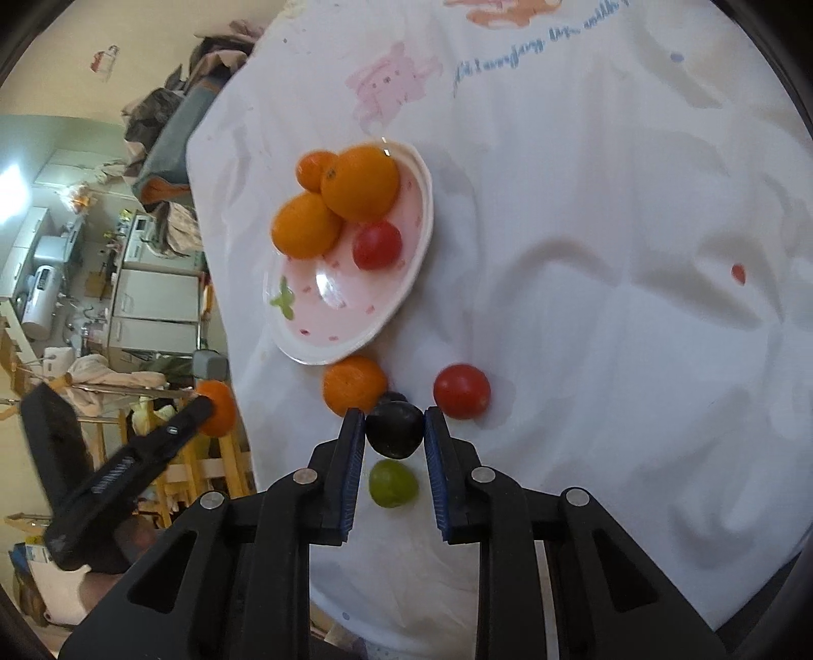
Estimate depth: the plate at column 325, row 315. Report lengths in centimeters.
It's 26.4 cm away.
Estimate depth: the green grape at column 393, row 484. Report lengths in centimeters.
It's 17.7 cm away.
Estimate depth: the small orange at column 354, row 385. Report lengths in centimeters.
It's 19.9 cm away.
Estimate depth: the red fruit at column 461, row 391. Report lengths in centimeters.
It's 15.5 cm away.
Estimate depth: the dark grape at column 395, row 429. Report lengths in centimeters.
It's 11.6 cm away.
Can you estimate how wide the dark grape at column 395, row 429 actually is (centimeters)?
Looks like 2.3 cm.
